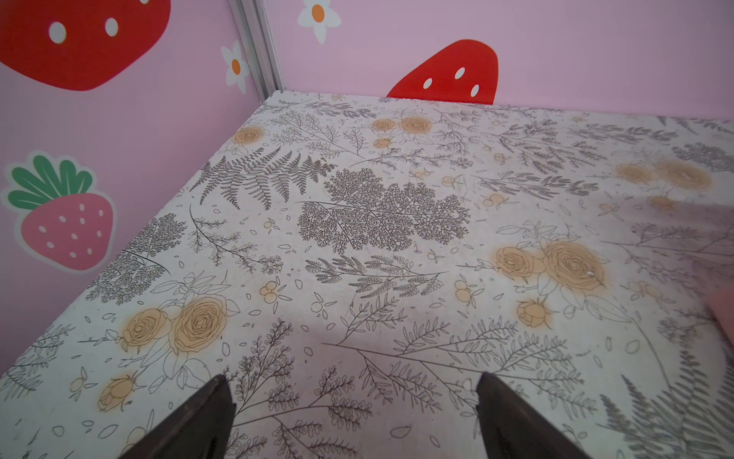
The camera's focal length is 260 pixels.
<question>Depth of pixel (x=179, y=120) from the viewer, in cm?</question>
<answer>around 30.6 cm</answer>
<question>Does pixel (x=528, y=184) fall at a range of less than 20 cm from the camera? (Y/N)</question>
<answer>N</answer>
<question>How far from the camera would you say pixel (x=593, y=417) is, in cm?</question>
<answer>around 13.6 cm</answer>
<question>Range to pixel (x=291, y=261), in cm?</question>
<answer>around 21.2 cm</answer>
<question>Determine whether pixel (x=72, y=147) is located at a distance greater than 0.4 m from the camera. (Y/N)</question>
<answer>N</answer>
